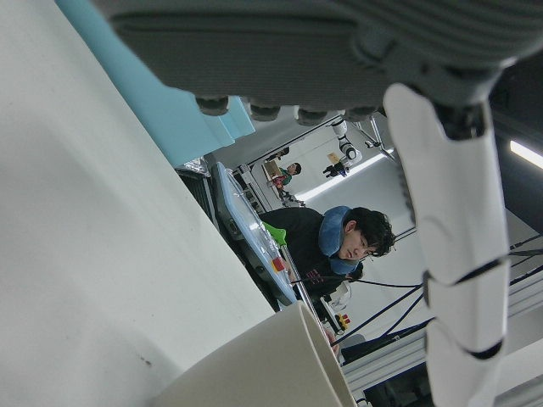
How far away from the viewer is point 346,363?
0.814m

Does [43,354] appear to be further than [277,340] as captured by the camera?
No

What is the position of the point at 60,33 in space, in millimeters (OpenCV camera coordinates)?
(-204, -162, 377)

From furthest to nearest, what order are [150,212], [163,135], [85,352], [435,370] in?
[163,135], [150,212], [85,352], [435,370]

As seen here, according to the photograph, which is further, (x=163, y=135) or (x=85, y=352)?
(x=163, y=135)

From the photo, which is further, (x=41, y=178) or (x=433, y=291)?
(x=41, y=178)

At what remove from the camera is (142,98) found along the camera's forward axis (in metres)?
0.471

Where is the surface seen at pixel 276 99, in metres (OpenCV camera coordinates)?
(0.001, -0.025, 0.097)

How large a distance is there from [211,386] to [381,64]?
182 millimetres

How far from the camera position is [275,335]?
0.687ft

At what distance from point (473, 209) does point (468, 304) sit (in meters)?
0.025

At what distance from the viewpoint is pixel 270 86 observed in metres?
0.092

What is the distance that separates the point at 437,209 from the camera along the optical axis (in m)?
0.086

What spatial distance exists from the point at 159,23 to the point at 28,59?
0.279 meters

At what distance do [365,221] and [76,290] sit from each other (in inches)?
67.34

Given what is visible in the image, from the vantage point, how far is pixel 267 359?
0.198 metres

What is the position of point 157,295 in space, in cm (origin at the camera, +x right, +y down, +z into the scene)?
(-9.0, 7.3, 30.5)

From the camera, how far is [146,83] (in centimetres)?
46.3

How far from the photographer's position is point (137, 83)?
461 millimetres

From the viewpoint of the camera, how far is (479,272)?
0.088 metres

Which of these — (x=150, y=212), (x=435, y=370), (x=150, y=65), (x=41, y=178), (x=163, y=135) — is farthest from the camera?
(x=163, y=135)

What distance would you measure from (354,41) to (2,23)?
1.017 ft

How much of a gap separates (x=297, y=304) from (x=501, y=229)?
0.513ft
